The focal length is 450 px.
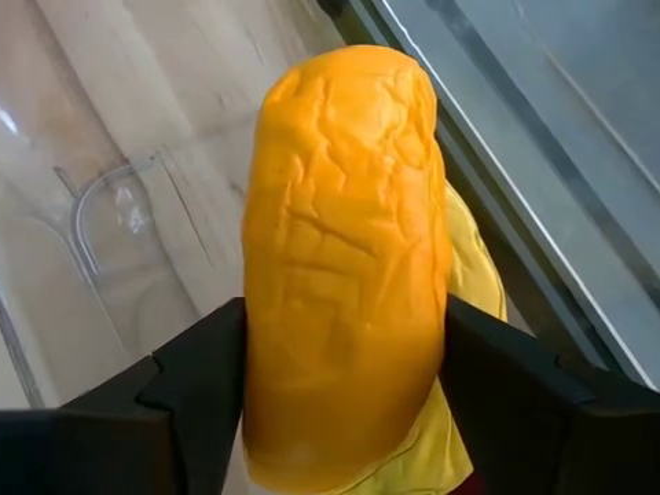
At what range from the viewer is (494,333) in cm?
8.5

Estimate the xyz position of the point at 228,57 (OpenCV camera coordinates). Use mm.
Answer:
(-50, -94, 216)

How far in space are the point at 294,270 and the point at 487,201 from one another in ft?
0.493

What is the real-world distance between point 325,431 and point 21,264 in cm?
13.8

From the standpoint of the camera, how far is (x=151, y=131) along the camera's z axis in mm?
192

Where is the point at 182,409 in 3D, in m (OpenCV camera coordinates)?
(-0.021, 0.023, 0.062)

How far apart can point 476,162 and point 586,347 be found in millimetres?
94

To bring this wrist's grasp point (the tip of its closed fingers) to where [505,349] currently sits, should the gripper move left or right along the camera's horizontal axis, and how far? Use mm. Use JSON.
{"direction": "right", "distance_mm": 25}

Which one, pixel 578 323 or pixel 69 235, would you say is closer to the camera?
pixel 69 235

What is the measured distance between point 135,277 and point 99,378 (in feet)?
0.127

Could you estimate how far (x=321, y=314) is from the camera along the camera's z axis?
86 millimetres

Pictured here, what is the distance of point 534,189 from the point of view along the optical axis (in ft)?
0.765

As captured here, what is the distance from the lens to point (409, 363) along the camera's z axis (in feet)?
0.287

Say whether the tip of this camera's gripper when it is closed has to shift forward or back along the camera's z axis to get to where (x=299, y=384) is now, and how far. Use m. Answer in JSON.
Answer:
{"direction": "back", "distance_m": 0.023}

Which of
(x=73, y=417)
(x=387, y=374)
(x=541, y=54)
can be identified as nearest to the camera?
(x=73, y=417)

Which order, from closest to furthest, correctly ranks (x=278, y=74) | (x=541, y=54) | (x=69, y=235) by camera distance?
(x=69, y=235) < (x=278, y=74) < (x=541, y=54)

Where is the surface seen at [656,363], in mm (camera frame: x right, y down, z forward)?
(152, 54, 215)

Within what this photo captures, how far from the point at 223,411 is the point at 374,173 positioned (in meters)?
0.054

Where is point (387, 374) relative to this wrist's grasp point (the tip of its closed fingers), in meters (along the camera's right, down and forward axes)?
(0.006, 0.007, -0.023)

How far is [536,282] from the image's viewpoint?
203 mm

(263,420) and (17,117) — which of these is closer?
(263,420)

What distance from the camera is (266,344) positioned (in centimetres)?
8.7

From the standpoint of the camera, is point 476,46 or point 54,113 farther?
point 476,46

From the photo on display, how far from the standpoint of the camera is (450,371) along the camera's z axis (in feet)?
0.314

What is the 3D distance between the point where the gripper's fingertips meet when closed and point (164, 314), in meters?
0.090

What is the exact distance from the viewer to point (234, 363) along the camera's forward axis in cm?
8.7

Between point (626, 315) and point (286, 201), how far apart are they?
20.5 centimetres
